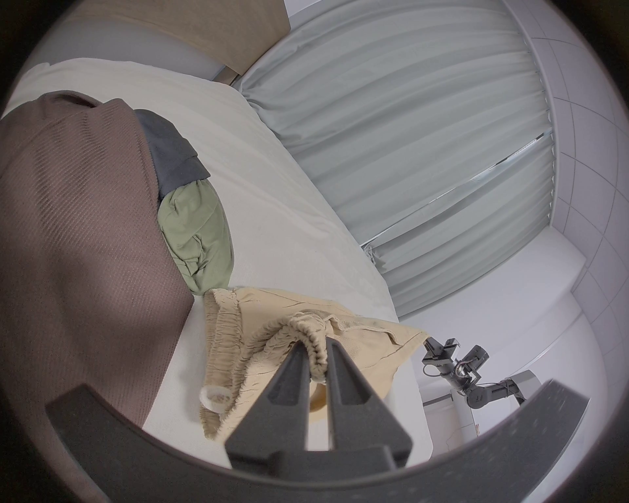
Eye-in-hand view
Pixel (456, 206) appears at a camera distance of 1096 millimetres.
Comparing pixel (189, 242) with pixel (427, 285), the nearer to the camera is pixel (189, 242).
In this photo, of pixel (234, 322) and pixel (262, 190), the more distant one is pixel (262, 190).
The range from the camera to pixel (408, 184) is 1043 millimetres.
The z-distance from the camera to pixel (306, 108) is 788 millimetres.
